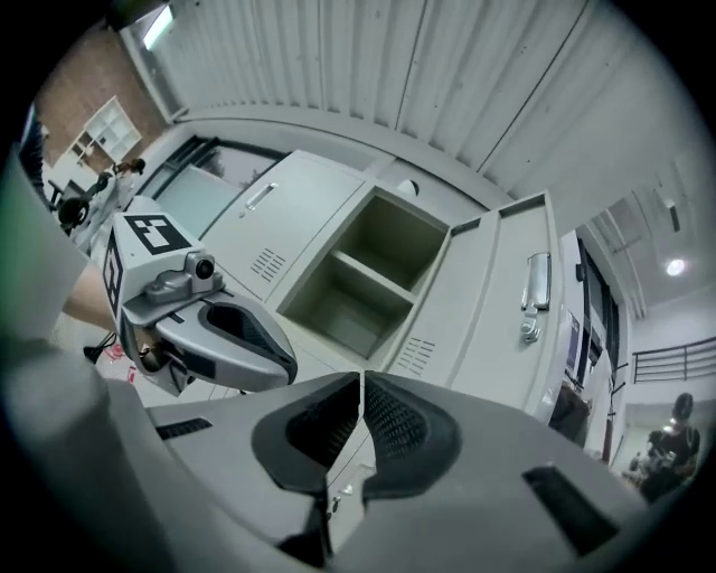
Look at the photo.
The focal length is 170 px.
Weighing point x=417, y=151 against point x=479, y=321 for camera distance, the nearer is point x=479, y=321.
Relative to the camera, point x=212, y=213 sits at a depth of 51.1 inches.
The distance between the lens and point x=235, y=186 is 55.6 inches.
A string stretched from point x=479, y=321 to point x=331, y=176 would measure 19.5 inches.
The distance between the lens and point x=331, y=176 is 17.0 inches.
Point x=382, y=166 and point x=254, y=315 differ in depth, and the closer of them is point x=254, y=315.
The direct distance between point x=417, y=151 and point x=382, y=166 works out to 12.3 inches.
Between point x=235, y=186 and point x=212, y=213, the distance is 15.1 inches.
